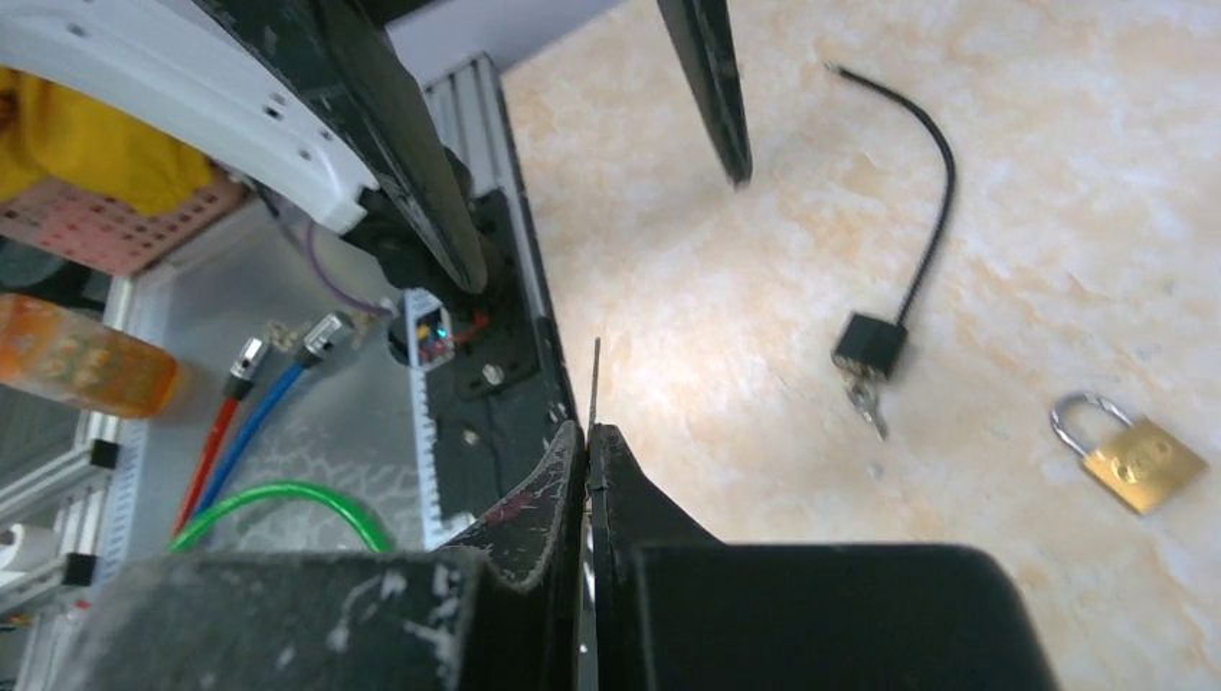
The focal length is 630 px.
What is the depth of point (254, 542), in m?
0.513
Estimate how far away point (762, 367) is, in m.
0.396
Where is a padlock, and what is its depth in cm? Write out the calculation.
Location: (1142, 464)
Edges: (1096, 478), (1144, 419)
Size in pixels = √((1144 - 1096)² + (478 - 419)²) = 76 px
Physical size ≈ 3.6 cm
Distance = focal length × physical size / size in pixels = 630 × 3.6 / 76 = 29.8 cm
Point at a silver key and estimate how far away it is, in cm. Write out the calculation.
Location: (863, 392)
Edges: (855, 378), (885, 437)
Size in pixels = √((885 - 855)² + (437 - 378)²) = 66 px
Physical size ≈ 3.8 cm
Distance = focal length × physical size / size in pixels = 630 × 3.8 / 66 = 36.3 cm
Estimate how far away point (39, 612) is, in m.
0.584
